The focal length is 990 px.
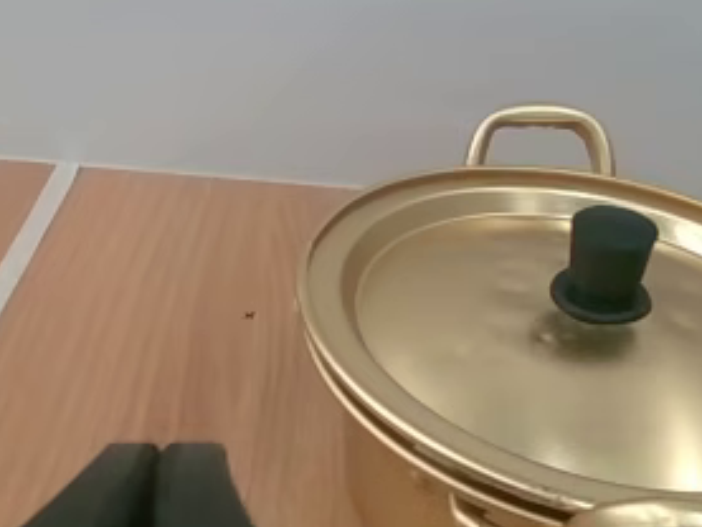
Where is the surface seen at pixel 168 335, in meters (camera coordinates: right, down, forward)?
(-0.071, 0.028, 0.380)

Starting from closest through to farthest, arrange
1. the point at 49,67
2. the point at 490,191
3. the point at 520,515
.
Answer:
the point at 520,515
the point at 490,191
the point at 49,67

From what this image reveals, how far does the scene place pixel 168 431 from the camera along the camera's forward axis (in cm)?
33.4

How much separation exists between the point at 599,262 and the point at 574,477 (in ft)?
0.22

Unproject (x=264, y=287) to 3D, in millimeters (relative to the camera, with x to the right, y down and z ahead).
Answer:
(-37, 10, 414)

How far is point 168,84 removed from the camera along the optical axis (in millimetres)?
473

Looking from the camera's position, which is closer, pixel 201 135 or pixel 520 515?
pixel 520 515

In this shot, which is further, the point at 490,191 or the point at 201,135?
the point at 201,135

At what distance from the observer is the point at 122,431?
33.2 cm

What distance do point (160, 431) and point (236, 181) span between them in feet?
0.63

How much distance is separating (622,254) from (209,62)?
0.26 m

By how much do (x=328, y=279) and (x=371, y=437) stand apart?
0.159ft

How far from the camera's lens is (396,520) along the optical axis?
10.75 inches

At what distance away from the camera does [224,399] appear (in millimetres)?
352

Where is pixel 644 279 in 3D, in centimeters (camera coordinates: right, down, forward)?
(8.6, 0.5, 29.8)

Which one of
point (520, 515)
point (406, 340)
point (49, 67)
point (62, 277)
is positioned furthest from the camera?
point (49, 67)

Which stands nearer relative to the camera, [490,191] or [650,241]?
[650,241]

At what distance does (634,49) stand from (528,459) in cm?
28.1

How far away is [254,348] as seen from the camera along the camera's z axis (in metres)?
0.38

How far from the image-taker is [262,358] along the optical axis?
37.3cm

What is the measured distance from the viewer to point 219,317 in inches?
15.48

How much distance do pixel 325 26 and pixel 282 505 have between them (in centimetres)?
23.6

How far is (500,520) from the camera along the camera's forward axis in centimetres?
23.1
